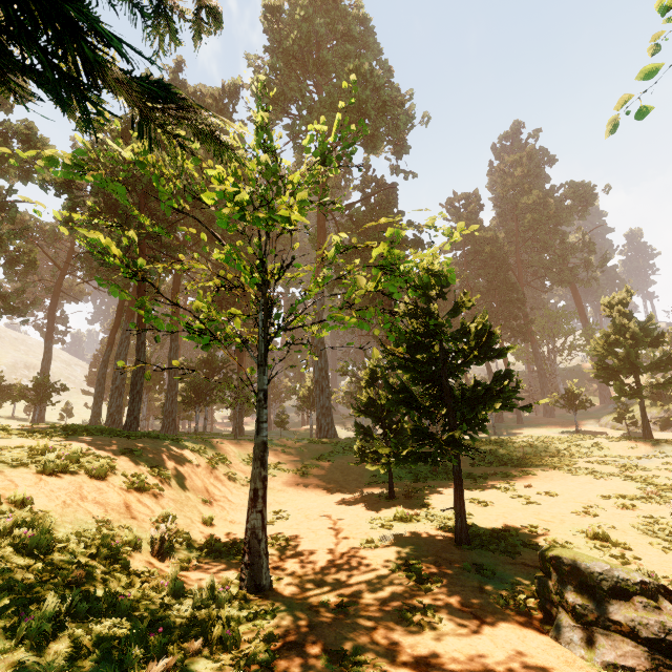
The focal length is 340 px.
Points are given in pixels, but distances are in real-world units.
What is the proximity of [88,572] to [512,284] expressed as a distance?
166 ft

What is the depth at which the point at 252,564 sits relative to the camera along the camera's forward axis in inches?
293

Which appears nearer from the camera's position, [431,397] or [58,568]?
[58,568]

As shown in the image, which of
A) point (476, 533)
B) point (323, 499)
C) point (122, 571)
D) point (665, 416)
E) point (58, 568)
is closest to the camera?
point (58, 568)

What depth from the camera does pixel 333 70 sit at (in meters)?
32.3

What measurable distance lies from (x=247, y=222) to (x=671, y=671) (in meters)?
9.26

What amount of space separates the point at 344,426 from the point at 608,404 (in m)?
42.9

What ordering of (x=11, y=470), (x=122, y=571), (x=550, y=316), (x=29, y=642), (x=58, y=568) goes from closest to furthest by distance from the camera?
1. (x=29, y=642)
2. (x=58, y=568)
3. (x=122, y=571)
4. (x=11, y=470)
5. (x=550, y=316)

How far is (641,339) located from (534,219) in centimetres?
2994

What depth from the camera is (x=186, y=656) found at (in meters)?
4.94

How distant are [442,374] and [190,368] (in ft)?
98.2

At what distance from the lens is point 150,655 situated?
15.1ft

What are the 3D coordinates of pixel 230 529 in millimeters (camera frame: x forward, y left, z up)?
(11961, 3756, -6896)

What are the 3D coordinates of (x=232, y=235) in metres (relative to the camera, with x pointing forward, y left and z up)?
(31.30, 9.63, 9.34)

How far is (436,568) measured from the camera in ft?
27.4

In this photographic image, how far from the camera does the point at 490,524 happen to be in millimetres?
11344

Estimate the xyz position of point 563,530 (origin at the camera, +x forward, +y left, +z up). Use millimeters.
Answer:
(10547, -7136, -6114)

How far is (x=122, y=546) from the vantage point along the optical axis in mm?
7664

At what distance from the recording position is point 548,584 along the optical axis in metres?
6.26

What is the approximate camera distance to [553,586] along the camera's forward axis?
20.0 feet

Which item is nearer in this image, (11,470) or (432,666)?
(432,666)

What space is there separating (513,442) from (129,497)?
25.6 m

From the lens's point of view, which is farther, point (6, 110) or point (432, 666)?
point (6, 110)
